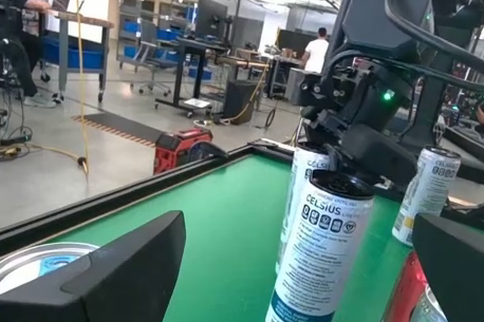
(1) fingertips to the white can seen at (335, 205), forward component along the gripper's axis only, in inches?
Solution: 4.8 inches
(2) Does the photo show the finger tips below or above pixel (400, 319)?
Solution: Above
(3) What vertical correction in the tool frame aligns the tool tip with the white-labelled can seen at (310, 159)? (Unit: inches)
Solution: Down by 1.5 inches
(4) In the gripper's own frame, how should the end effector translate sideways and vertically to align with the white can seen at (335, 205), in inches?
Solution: Right by 1.4 inches, then down by 2.1 inches
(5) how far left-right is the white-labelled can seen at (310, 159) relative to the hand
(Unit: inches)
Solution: Right by 0.9 inches
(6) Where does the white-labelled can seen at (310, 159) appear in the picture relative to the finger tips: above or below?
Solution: Above
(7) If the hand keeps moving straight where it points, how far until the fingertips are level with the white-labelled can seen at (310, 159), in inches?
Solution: 6.9 inches
